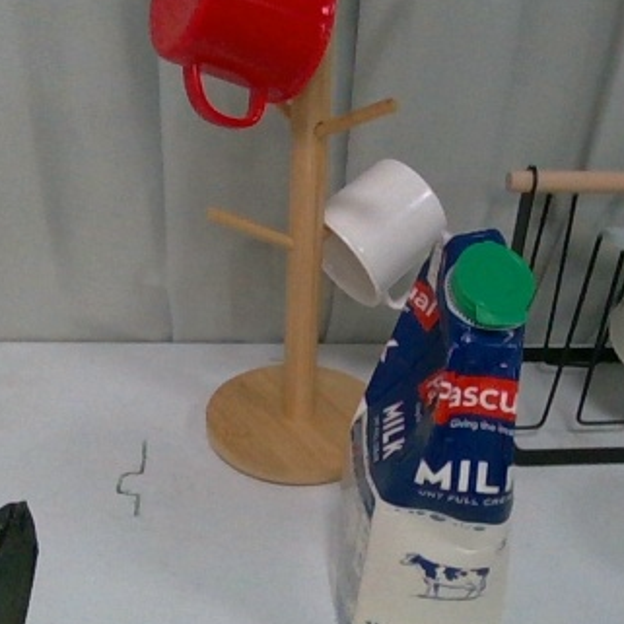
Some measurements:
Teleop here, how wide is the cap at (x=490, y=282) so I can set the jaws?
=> around 3 centimetres
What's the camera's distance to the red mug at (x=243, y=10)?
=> around 35 centimetres
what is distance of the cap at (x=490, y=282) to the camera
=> around 28 centimetres
